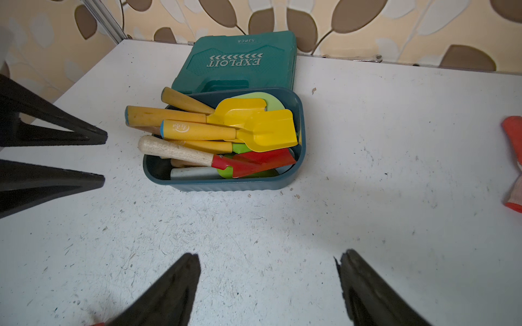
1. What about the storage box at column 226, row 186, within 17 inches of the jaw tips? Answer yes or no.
yes
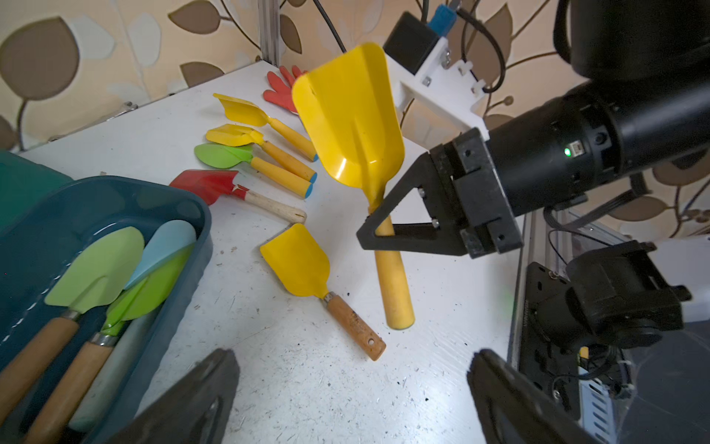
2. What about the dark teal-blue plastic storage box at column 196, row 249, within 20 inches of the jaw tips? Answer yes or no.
yes
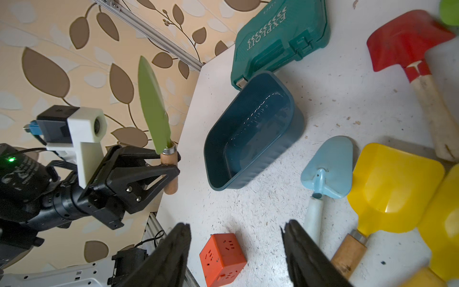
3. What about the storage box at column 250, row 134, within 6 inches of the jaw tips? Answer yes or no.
no
